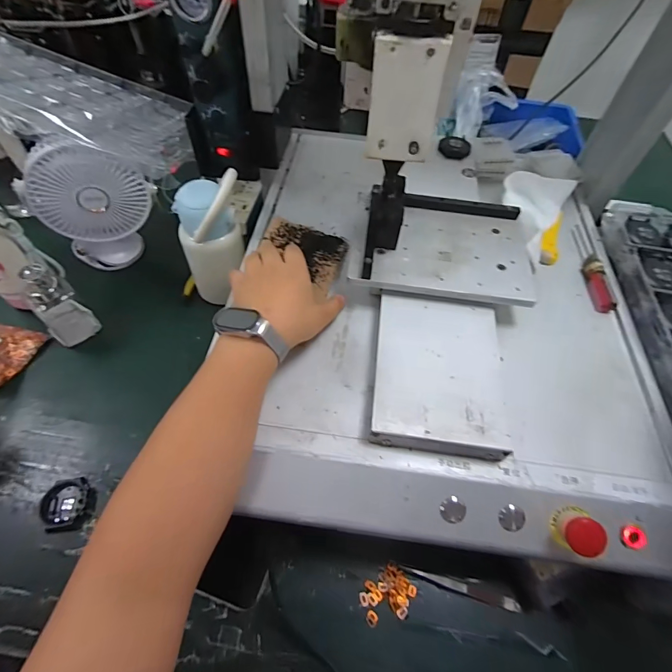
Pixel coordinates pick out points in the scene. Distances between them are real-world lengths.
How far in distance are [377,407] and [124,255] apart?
53.9 centimetres

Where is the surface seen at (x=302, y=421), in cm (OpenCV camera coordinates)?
(-3.0, 7.7, 34.5)

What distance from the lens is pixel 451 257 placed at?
16.35 inches

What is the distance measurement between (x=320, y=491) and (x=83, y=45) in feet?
3.105

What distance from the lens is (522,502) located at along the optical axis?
327 millimetres

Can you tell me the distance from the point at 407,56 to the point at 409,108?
0.120ft

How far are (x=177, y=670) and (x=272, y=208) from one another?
0.513 metres

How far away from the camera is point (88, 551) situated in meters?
0.259

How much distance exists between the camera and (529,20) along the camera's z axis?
0.725 m

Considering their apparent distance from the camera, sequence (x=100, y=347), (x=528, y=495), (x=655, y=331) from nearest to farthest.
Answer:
1. (x=528, y=495)
2. (x=655, y=331)
3. (x=100, y=347)

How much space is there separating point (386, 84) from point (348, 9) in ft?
0.220

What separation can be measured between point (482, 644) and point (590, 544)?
17.3 cm

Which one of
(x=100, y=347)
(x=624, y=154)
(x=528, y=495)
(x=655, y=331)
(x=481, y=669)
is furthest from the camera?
(x=100, y=347)

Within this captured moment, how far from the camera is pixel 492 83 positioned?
78.4cm

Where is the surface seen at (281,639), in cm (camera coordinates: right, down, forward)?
(-5.3, 29.5, 36.9)

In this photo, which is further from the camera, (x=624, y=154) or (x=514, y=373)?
(x=624, y=154)

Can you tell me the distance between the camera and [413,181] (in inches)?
20.65

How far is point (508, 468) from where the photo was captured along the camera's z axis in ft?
1.085

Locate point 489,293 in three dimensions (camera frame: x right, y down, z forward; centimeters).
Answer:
(15.8, -4.4, 39.2)

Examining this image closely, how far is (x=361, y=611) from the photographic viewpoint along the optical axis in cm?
38.5

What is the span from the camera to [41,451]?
1.488 feet

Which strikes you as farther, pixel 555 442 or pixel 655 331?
pixel 655 331
